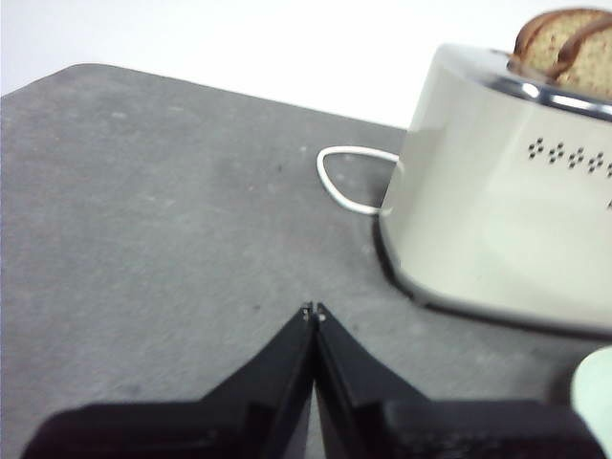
In gripper terms, how much left/right and up/down until the tool tip points at the bread seen at (540, 40)?
[A] 0.175 m left, 0.091 m down
[B] 0.175 m right, 0.091 m up
[C] 0.175 m right, 0.091 m down
[D] 0.175 m left, 0.091 m up
Answer: [B] 0.175 m right, 0.091 m up
Tell me the gap between the fingertips and the toaster.
[A] 0.120 m
[B] 0.367 m
[C] 0.209 m
[D] 0.068 m
Answer: [C] 0.209 m
Would the gripper still be short of the bread seen at (540, 40) after advancing 0.1 m in the direction it points?
[A] No
[B] Yes
Answer: [B] Yes
